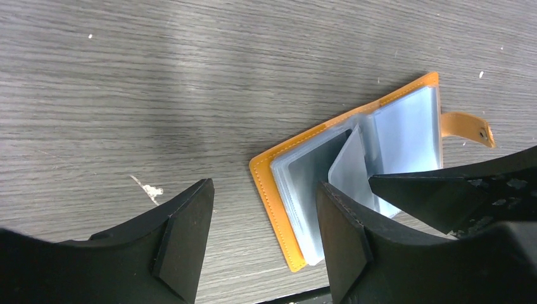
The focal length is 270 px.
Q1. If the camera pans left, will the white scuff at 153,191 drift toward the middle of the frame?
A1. yes

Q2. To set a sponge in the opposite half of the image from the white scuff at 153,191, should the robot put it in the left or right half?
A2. right

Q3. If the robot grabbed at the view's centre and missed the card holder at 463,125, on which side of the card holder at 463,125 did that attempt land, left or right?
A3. left

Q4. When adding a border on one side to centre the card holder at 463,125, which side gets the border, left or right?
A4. right

